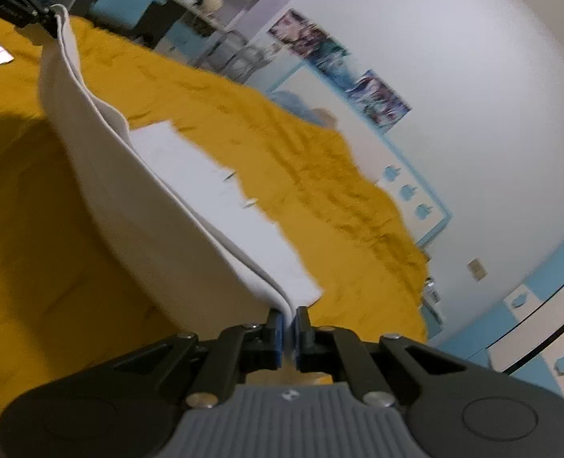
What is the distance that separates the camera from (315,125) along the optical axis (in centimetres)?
170.5

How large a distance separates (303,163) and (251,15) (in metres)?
1.527

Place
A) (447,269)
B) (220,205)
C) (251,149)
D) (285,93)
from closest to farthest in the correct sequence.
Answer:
(220,205) < (251,149) < (285,93) < (447,269)

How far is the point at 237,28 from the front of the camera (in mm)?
2030

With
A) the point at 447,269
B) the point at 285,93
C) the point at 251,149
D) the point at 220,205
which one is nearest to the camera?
the point at 220,205

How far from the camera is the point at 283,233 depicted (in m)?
0.731

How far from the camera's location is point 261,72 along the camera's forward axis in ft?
7.309

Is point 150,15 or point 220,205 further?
point 150,15

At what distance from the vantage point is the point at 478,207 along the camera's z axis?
1861mm

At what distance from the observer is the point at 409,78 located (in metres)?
1.872

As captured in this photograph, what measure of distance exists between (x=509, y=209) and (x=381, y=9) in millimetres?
1822

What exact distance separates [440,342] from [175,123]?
2406 mm

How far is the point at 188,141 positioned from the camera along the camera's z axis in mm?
700

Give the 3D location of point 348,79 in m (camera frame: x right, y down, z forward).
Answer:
(0.490, -1.127, 2.025)

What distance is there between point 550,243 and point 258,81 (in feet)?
8.821

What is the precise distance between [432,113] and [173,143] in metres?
1.920

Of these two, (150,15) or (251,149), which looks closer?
(251,149)

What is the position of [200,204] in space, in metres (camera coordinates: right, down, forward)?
(-0.153, -0.046, 0.550)

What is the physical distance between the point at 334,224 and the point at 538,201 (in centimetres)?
183.2

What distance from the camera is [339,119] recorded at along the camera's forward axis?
2058 millimetres

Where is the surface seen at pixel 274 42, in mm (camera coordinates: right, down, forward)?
(-76, -1544, 2158)

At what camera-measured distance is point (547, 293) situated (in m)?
1.423

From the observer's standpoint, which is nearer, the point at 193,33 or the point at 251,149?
the point at 251,149
